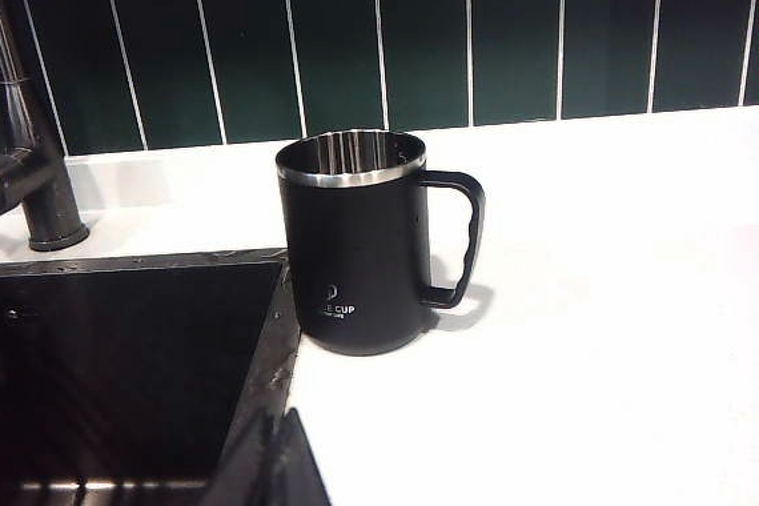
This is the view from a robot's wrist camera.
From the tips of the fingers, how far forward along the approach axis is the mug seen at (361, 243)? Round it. 20cm
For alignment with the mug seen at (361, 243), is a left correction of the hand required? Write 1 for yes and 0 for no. 0
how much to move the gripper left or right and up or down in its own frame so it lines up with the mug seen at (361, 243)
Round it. right: 2cm / down: 11cm
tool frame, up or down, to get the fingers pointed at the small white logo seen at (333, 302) down
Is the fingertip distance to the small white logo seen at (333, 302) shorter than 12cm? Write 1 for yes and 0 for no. 0
